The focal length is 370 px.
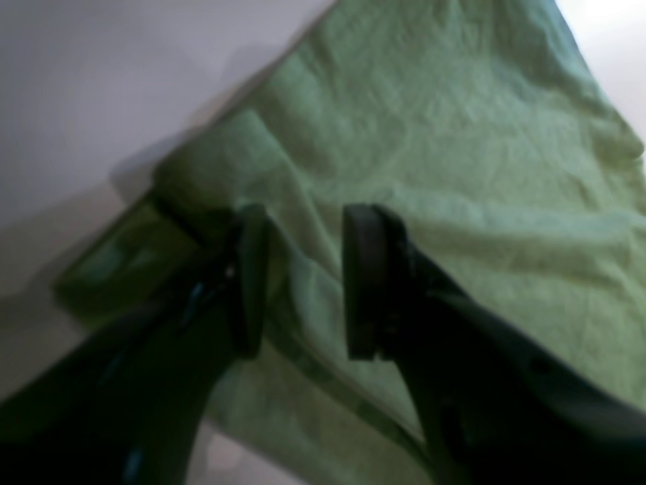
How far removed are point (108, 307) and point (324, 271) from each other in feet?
0.251

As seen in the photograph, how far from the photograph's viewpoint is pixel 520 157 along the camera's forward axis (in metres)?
0.242

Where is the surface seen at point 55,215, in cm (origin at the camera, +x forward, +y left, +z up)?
(10.8, 8.1, 0.8)

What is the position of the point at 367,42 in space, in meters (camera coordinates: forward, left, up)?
(0.180, -0.022, 0.098)

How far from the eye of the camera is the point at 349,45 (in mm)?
173

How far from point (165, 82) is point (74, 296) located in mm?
79

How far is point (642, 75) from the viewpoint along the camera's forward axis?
377mm

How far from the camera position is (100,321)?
10.8cm

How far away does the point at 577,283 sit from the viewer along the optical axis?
0.265m

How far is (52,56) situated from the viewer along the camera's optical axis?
0.112 m

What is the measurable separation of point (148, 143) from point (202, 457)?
0.108m

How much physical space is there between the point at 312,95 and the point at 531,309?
189 mm

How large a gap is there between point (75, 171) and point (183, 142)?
0.035 m

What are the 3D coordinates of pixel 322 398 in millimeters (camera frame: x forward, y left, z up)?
(142, 0, -61)

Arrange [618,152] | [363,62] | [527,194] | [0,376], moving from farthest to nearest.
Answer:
[618,152] → [527,194] → [363,62] → [0,376]

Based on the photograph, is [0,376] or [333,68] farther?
[333,68]

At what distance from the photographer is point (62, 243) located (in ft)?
0.354

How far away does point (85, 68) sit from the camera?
11.6 cm

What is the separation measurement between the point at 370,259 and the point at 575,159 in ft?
0.897

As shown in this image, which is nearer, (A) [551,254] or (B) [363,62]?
(B) [363,62]

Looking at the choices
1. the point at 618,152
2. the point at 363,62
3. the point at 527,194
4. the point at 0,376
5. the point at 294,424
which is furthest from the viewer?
the point at 618,152

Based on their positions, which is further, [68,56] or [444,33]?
[444,33]

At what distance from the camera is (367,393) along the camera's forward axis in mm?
151
